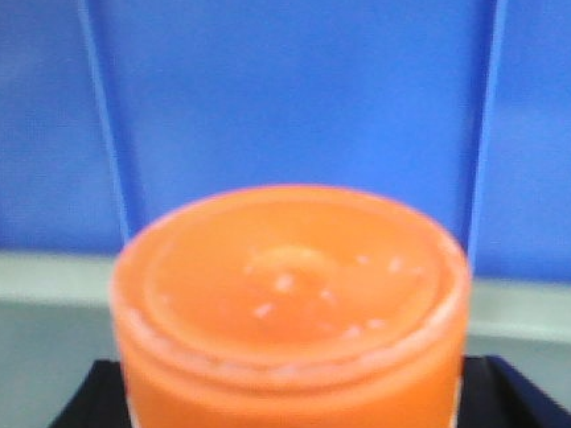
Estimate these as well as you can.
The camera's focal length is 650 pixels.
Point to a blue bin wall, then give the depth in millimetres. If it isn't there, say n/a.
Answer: (290,75), 238 millimeters
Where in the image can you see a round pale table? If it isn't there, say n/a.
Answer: n/a
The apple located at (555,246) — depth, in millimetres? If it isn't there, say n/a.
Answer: n/a
